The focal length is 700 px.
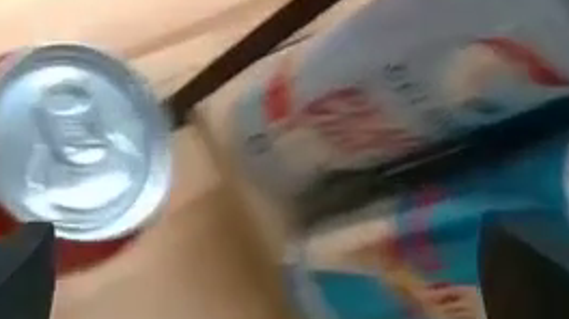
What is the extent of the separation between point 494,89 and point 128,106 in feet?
0.34

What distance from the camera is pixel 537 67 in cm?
19.9

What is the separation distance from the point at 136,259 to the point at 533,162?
17.4 cm

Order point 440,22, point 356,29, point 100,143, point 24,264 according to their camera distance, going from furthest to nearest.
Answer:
point 356,29
point 440,22
point 100,143
point 24,264

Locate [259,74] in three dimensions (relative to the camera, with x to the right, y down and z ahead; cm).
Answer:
(-1.1, -3.4, 27.8)

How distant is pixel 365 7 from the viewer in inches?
9.11

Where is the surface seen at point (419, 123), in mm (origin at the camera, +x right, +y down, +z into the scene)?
(42, -12, 233)

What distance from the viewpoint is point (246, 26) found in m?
0.39

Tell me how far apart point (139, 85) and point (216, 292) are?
6.24 inches

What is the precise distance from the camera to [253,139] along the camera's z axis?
11.26 inches

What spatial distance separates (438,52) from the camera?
209 millimetres

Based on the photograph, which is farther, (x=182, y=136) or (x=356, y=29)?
(x=182, y=136)

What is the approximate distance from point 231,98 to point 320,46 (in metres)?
0.06

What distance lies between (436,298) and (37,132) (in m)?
0.14

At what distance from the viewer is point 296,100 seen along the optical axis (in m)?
0.26

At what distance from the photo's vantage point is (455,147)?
0.24 metres

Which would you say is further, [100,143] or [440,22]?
[440,22]

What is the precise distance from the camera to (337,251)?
0.27 m

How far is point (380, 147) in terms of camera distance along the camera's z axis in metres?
0.25

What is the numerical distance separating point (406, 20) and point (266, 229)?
123 millimetres

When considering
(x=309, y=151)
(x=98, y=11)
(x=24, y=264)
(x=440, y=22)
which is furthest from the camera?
(x=98, y=11)

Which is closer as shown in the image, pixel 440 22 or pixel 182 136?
pixel 440 22

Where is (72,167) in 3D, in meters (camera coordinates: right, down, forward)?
(-0.056, 0.002, 0.177)
